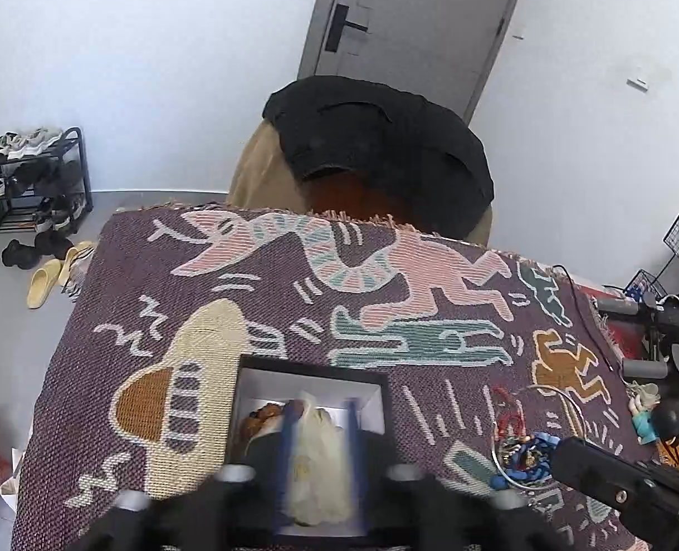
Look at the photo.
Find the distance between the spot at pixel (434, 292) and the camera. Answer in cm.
41.6 centimeters.
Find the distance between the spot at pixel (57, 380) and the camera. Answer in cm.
19.6 centimeters.
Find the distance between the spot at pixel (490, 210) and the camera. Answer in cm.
68.6 centimeters.
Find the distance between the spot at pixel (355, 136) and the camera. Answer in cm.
54.4 centimeters.
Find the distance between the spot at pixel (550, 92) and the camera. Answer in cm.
104.2 centimeters.
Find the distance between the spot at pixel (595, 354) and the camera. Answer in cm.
43.0 centimeters.
